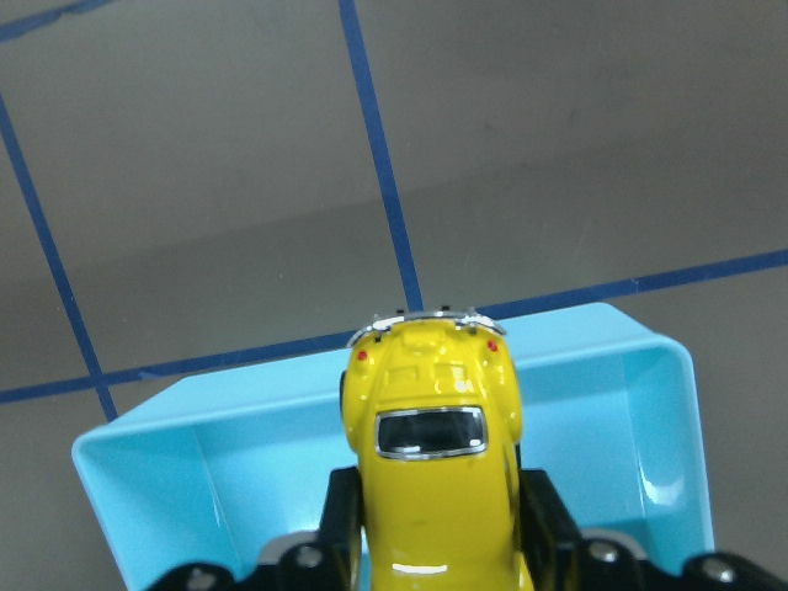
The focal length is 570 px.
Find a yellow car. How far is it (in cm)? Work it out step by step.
Pixel: (431, 393)
Edges: (358, 459), (515, 449)
Apparent span = √((515 − 358)² + (459 − 449)²) = 157 px
Actual span ≈ 4.1 cm
Distance = focal length × actual span / apparent span = 570 × 4.1 / 157 = 14.9 cm
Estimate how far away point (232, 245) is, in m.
0.377
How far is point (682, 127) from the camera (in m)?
0.323
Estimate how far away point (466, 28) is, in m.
0.326
